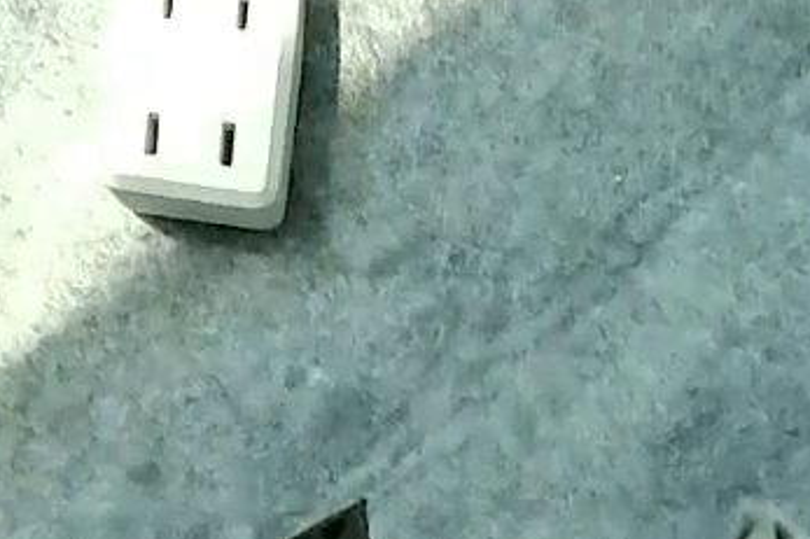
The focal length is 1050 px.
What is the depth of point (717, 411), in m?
0.19
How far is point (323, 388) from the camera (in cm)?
18.6
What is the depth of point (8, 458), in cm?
18.5
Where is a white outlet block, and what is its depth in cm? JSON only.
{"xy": [208, 59], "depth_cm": 17.0}
